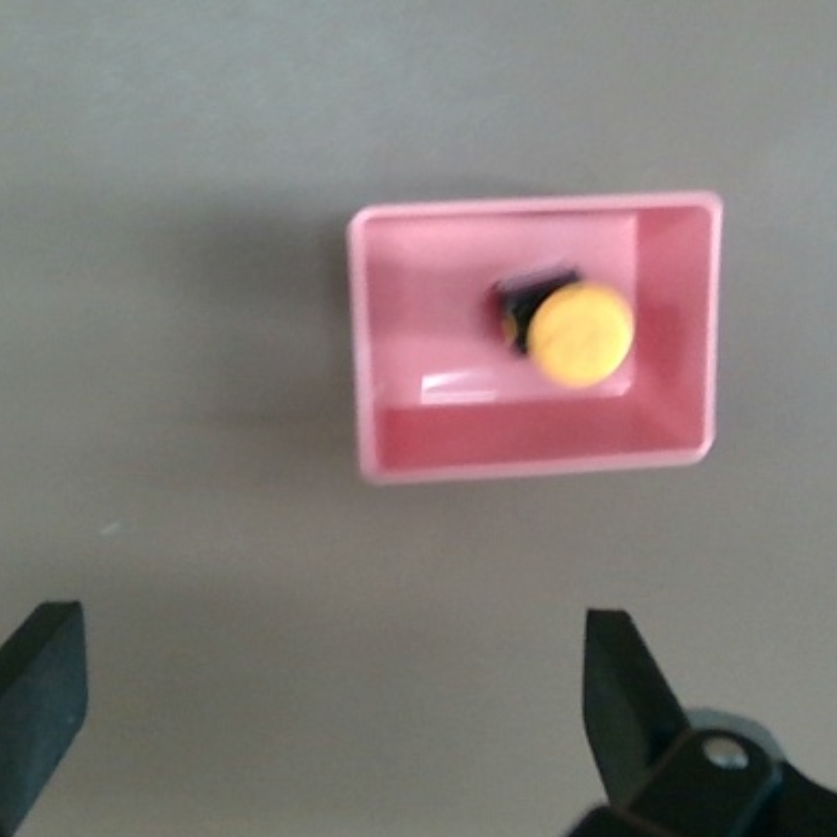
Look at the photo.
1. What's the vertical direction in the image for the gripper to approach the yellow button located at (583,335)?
Up.
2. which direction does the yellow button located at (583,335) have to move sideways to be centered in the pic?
Left.
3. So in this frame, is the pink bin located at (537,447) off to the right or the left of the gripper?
Right.
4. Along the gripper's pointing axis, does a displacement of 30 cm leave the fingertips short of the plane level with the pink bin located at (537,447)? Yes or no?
No.
